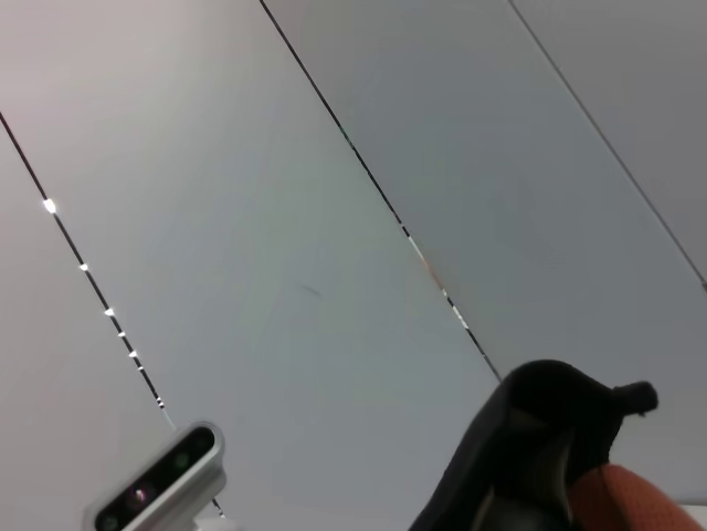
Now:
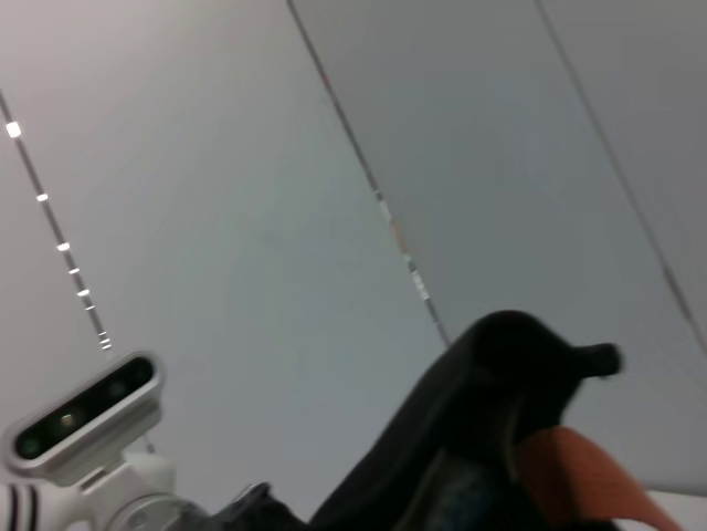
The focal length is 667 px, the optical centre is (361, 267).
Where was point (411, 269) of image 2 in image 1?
[450, 304]
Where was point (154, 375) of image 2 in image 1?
[214, 443]
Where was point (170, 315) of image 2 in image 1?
[218, 369]
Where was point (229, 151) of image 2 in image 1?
[259, 204]
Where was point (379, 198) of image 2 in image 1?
[406, 233]
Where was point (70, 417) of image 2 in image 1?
[142, 492]
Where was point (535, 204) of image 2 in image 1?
[564, 229]
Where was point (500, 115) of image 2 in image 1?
[521, 146]
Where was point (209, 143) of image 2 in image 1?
[240, 198]
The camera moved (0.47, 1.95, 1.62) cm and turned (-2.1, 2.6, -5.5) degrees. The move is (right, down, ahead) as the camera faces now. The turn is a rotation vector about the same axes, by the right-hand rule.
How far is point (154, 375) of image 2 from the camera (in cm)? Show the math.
Match in image 1: (214, 443)
Lens distortion: small
Corrected for the turn = (214, 443) rotated by (2.1, -2.6, 5.5) degrees = (168, 403)
Shift in y = 403 - 375 = 28 px
Pixels from centre = 403 - 267 = 136 px
Depth = (focal length * move down - pixels from centre * move ahead) / shift = (667 * 1.95 - 136 * 1.62) / 28 = (1300.65 - 220.32) / 28 = 1080.33 / 28 = 38.6 cm
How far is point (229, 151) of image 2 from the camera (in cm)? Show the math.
Match in image 1: (259, 204)
Lens distortion: small
Corrected for the turn = (259, 204) rotated by (2.1, -2.6, 5.5) degrees = (235, 168)
Shift in y = 168 - 151 = 17 px
Pixels from centre = 168 - 267 = -99 px
Depth = (focal length * move down - pixels from centre * move ahead) / shift = (667 * 1.95 - (-99) * 1.62) / 17 = (1300.65 - (-160.38)) / 17 = 1461.03 / 17 = 85.9 cm
